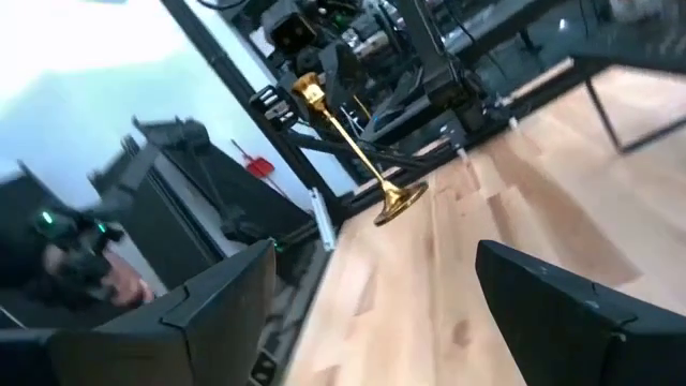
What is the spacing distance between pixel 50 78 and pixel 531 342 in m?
3.378

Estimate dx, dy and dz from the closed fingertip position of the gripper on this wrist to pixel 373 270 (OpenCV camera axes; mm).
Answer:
(25, 100, 433)

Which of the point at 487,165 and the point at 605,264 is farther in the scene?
the point at 487,165

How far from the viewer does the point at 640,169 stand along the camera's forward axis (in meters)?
0.356

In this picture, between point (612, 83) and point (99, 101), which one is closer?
point (612, 83)

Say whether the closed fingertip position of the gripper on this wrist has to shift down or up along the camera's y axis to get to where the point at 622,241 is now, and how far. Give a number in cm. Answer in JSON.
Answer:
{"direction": "down", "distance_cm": 2.3}

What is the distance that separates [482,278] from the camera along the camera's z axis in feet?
0.337

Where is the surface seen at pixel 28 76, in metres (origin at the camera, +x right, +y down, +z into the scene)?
(-2.251, -0.824, 2.390)

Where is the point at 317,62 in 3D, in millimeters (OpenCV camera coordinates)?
(-37, -147, 383)

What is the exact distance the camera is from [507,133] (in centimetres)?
64.7

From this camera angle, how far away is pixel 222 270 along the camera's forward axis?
0.266ft

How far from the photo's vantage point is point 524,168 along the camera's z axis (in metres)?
0.505

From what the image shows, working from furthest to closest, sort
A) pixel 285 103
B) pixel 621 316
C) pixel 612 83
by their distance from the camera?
pixel 612 83
pixel 285 103
pixel 621 316

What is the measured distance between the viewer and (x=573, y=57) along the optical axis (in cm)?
35.5

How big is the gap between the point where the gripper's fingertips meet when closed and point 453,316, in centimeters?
28.3

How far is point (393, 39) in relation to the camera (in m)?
0.392

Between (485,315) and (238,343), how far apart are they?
0.306 m

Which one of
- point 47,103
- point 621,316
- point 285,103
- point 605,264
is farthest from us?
point 47,103

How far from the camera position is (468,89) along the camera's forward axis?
657mm

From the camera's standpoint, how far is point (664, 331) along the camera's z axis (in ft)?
0.173

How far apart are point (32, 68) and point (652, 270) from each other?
133.94 inches

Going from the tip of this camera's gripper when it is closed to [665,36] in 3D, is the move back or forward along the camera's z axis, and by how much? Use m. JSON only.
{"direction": "forward", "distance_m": 0.143}

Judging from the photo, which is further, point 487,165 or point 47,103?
point 47,103

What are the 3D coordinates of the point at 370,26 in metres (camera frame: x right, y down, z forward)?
(0.021, -0.182, 0.373)

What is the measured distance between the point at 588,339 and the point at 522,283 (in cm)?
2.0

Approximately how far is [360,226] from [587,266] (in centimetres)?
47.4

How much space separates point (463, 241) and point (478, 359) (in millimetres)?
180
